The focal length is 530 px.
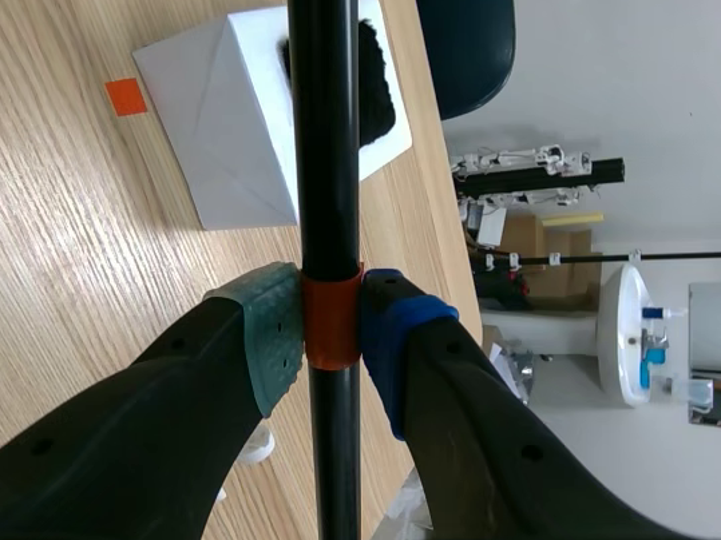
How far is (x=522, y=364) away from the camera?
2.248 metres

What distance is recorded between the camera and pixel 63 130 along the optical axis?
0.265 m

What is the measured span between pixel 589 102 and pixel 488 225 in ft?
2.424

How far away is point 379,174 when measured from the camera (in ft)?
1.667

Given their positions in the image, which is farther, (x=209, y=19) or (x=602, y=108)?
(x=602, y=108)

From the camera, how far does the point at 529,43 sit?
150.3 centimetres

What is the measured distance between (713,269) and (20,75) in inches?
102.59

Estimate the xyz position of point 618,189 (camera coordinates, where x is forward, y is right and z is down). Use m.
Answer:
(2.046, 1.033, -0.324)

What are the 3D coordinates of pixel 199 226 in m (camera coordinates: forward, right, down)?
(0.334, -0.101, -0.028)

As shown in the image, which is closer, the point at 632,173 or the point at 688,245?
the point at 632,173

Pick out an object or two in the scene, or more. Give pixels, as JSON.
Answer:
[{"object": "rod", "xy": [321, 154]}]

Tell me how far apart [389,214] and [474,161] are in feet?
5.053

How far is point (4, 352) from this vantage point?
242 mm

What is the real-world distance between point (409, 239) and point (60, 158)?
1.172ft

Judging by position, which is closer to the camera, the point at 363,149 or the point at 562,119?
the point at 363,149

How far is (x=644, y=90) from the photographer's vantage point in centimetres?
153.9

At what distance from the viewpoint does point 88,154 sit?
27.5 cm

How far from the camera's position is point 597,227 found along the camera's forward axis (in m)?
2.369
